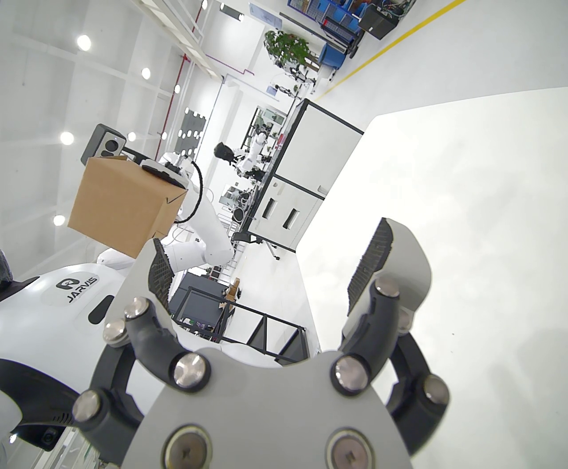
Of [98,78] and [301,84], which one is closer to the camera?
[98,78]

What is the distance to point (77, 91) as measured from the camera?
296.8 centimetres

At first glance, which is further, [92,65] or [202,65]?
[202,65]

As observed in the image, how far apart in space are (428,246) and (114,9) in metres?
4.92

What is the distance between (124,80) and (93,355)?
199.16 inches

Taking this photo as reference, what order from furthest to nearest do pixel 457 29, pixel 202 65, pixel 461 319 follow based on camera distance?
pixel 202 65, pixel 457 29, pixel 461 319

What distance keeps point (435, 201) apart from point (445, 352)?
0.24 meters

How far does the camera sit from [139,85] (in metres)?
4.06

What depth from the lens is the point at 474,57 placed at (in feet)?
4.07

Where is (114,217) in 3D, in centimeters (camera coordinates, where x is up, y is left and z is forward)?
(0.7, 15.9, 20.4)

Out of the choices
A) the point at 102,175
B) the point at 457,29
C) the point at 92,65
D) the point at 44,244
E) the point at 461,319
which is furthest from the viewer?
the point at 44,244

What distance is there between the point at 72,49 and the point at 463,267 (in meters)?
4.57

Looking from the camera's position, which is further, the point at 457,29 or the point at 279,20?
the point at 279,20

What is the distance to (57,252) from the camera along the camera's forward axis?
3777 mm

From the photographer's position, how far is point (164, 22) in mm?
3712

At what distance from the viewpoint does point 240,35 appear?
5.04 m

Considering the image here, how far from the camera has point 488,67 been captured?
1.11 m

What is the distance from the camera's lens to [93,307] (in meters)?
0.37

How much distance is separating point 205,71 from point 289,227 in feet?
20.32

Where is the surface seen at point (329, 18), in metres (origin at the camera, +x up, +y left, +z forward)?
(3.806, -0.979, 3.699)

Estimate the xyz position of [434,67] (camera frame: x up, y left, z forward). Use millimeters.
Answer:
(1298, -1298, 1624)

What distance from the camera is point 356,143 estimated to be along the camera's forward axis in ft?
3.43

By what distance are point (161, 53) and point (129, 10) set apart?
110.8 centimetres
